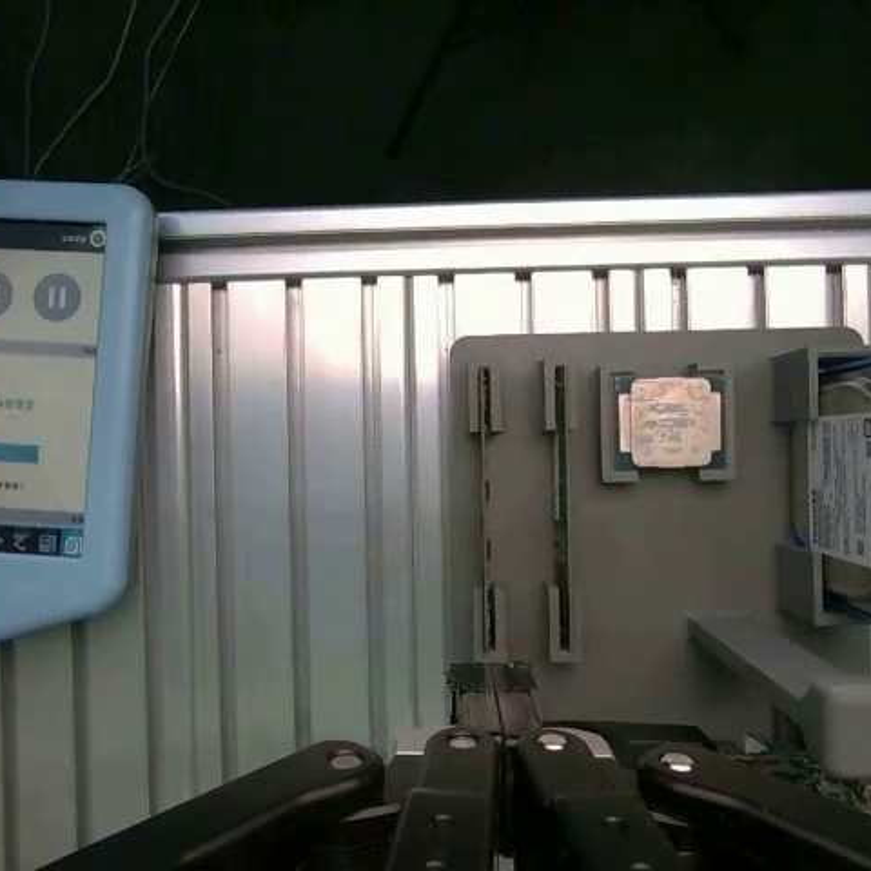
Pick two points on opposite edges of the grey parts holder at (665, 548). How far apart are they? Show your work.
Real size ≈ 16.9 cm
Edges: (449, 526), (787, 533)
Apparent size = √((787 − 449)² + (533 − 526)²) = 338 px
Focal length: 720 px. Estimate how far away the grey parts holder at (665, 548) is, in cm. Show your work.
Distance = focal length × real size ÷ apparent size = 720 × 16.9 ÷ 338 = 36.0 cm
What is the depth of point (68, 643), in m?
0.379
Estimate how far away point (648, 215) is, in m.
0.368
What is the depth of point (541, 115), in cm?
118.9
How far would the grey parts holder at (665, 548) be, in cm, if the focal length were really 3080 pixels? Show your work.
Distance = focal length × real size ÷ apparent size = 3080 × 16.9 ÷ 338 = 154.0 cm
